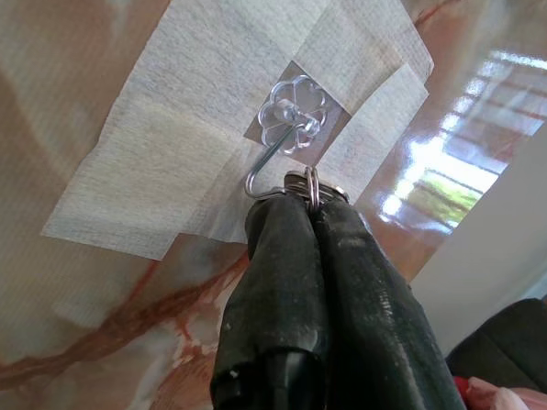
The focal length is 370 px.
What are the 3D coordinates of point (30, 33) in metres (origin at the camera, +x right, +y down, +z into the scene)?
(-0.044, -0.031, 0.066)

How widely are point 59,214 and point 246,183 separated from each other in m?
0.050

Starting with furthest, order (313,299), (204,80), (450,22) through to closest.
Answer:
1. (450,22)
2. (204,80)
3. (313,299)

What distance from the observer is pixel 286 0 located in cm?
8.6

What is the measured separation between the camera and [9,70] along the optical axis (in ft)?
0.220

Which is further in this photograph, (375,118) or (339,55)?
(375,118)

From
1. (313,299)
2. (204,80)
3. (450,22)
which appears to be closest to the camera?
(313,299)

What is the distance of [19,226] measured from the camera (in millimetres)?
82

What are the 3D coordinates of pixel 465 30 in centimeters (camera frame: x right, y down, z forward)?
(7.2, -6.5, 13.5)

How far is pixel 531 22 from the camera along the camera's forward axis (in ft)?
0.532

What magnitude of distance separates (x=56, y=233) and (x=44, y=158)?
0.020 metres

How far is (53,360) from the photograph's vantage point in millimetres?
107

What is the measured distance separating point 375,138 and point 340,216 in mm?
57

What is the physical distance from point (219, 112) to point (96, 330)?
7.4 centimetres

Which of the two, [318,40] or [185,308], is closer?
[318,40]

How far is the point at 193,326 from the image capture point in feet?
0.462

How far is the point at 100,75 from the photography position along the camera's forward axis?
0.075 m

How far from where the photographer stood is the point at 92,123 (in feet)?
0.259

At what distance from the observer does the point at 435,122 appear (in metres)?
0.158

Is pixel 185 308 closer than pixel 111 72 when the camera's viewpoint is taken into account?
No

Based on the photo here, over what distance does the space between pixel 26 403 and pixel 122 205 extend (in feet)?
0.239

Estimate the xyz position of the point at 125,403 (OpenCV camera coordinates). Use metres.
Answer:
(-0.057, 0.076, 0.143)

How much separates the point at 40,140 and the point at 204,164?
0.123 feet
